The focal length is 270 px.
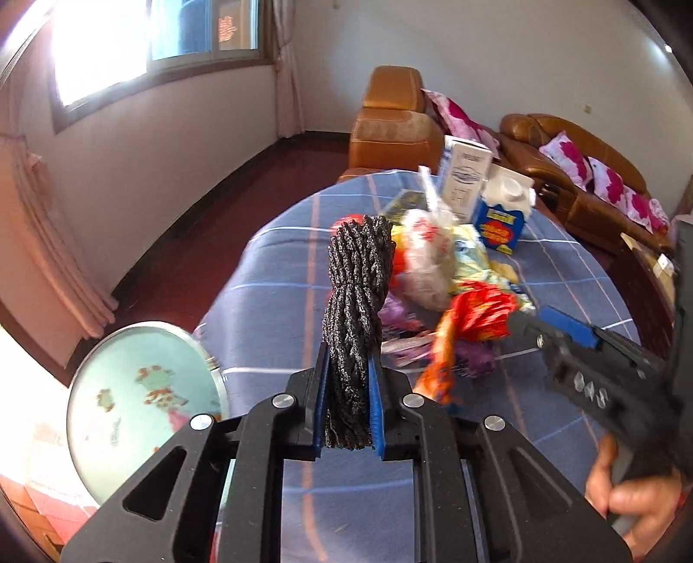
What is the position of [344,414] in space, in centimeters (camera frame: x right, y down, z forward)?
(-0.1, 5.2, 9.8)

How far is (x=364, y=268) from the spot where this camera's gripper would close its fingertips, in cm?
4.4

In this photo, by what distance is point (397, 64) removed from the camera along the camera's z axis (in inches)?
67.68

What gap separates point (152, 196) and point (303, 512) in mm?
1410

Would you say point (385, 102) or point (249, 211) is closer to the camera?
point (385, 102)

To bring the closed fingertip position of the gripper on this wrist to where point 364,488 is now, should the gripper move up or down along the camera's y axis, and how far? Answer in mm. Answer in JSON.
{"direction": "down", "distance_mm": 101}

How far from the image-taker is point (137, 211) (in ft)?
3.080

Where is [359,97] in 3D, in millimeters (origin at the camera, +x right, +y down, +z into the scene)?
(114, -1710, 2008)

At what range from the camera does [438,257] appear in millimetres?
252

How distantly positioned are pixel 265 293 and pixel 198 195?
1.490 meters

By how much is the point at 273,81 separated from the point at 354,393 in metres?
2.474

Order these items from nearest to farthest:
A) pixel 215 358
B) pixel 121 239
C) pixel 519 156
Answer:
1. pixel 215 358
2. pixel 121 239
3. pixel 519 156

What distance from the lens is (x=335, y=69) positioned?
1.827 m

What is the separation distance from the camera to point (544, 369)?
208mm

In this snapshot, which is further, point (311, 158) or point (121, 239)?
point (311, 158)

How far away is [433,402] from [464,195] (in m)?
0.314

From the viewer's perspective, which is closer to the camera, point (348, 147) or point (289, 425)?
point (289, 425)

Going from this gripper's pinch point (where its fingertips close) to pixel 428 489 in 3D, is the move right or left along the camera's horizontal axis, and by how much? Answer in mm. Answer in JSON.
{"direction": "right", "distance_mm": 18}

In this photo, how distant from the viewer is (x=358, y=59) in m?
1.733

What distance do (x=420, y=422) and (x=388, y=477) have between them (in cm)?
12.2

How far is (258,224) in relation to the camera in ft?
4.645

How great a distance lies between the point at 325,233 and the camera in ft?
1.064

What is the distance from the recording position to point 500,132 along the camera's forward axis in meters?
1.909

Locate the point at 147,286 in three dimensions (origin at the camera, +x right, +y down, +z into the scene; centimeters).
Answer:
(-97.0, 1.1, 103.8)

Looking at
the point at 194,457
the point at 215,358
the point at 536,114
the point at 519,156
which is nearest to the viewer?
the point at 194,457

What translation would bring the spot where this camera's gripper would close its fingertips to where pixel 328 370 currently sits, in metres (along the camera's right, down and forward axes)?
(-0.007, -0.001, -0.030)

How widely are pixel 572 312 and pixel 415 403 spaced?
1.099 feet
